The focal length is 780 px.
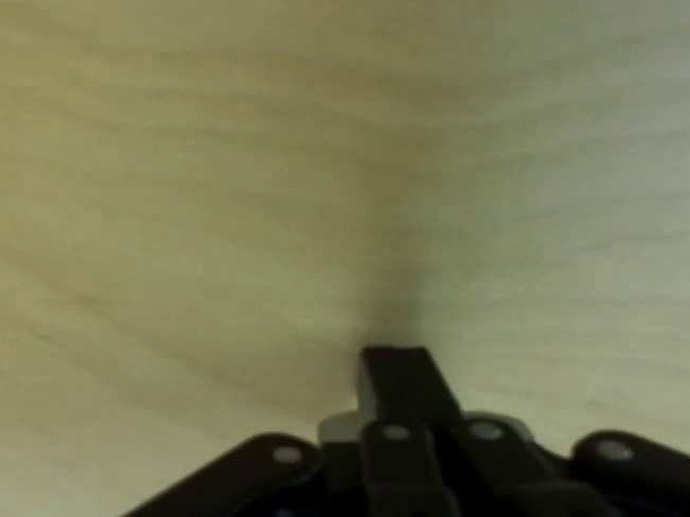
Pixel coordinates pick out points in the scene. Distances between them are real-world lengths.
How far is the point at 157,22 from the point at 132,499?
0.349 feet

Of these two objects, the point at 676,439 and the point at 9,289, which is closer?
the point at 9,289

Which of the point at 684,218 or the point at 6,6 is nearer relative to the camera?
the point at 6,6

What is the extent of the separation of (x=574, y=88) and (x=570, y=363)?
0.060 meters

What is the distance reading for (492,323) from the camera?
0.175 metres

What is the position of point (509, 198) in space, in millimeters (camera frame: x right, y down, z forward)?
(33, -12, 167)

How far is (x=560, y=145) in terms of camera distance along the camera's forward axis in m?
0.166

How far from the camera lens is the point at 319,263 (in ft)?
0.546

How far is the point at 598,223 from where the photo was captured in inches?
6.75

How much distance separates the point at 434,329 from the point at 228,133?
0.062 metres

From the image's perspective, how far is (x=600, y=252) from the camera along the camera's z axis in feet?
0.569

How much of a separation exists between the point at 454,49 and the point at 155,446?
0.106 metres

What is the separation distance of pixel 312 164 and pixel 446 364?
0.054 meters

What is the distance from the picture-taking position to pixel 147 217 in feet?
0.521

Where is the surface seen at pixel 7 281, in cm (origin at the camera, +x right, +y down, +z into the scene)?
(-7.1, 0.5, 15.9)

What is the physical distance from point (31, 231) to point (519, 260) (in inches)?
4.05

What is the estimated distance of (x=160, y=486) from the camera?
0.177 m

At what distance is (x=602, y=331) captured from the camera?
179 millimetres

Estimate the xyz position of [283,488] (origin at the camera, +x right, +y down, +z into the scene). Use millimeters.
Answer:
(-9, 33, 110)

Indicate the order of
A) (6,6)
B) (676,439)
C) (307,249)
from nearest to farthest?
1. (6,6)
2. (307,249)
3. (676,439)

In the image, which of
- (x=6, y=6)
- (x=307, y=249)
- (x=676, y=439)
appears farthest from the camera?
(x=676, y=439)

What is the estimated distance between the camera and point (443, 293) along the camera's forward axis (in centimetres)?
17.2
